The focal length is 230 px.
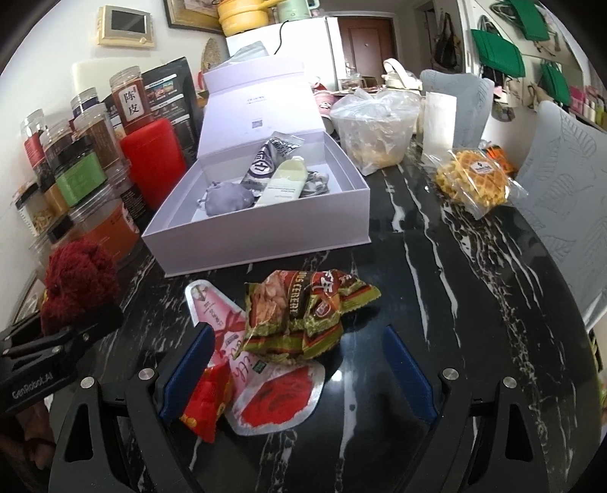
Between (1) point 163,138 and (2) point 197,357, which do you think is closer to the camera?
(2) point 197,357

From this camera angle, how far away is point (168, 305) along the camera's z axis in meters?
0.202

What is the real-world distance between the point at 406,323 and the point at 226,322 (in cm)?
13.5

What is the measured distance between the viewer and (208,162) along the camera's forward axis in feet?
1.158

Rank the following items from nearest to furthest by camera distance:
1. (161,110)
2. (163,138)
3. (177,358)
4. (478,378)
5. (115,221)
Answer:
1. (177,358)
2. (478,378)
3. (115,221)
4. (163,138)
5. (161,110)

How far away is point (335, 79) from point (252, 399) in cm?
113.6

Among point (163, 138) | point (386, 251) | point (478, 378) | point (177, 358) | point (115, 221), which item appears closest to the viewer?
point (177, 358)

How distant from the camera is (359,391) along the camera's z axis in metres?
0.126

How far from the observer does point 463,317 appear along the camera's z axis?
0.471ft

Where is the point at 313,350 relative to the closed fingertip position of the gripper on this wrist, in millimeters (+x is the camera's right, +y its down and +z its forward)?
(7, 12, -13)

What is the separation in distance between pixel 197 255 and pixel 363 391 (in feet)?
0.611

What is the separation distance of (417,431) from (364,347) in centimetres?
7.0

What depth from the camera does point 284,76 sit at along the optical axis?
0.397 metres

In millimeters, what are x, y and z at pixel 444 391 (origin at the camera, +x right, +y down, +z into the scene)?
(51, 47, 61)

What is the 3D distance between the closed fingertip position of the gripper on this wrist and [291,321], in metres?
0.005

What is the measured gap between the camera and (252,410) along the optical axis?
0.122 m

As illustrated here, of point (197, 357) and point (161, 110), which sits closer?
point (197, 357)

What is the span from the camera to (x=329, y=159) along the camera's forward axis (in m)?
0.333

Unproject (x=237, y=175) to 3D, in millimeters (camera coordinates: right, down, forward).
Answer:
(-105, -145, 375)

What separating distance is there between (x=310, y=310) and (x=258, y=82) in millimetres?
507

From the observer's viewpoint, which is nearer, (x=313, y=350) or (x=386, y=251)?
(x=313, y=350)

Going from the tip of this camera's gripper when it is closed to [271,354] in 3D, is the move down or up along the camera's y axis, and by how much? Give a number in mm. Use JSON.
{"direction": "down", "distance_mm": 22}

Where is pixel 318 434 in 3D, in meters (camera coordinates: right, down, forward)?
(0.012, 0.104, 0.110)

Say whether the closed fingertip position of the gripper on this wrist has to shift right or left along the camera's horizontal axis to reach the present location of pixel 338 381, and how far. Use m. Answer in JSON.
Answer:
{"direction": "right", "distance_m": 0.025}

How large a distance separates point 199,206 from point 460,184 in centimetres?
35.4

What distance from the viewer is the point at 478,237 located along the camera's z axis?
0.198 m

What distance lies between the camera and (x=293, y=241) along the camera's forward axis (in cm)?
21.2
